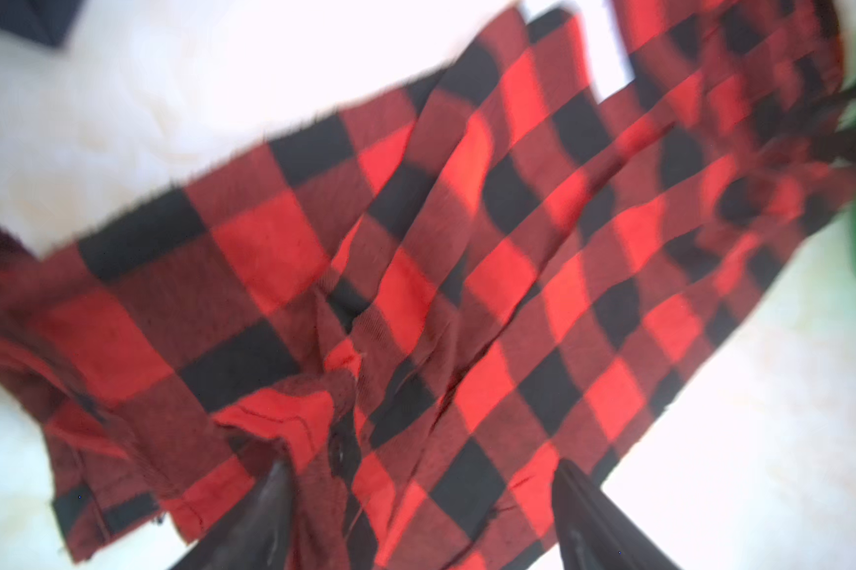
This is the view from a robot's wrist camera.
Relative to where the gripper currently aims, the dark plaid shirt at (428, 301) lies 0.006 meters right and 0.008 meters up.
